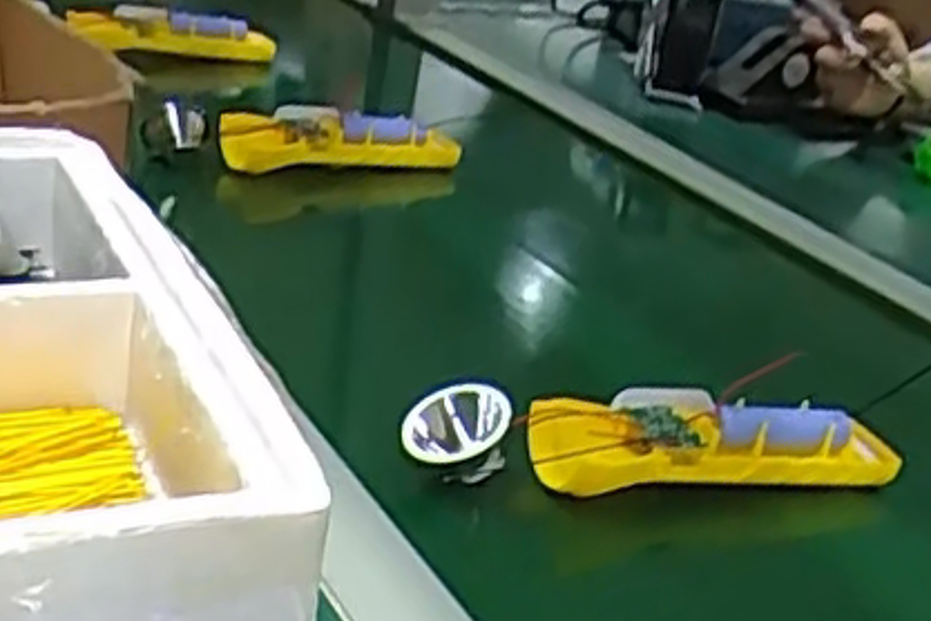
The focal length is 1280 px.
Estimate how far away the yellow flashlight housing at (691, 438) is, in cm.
55.1
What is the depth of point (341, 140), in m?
0.831
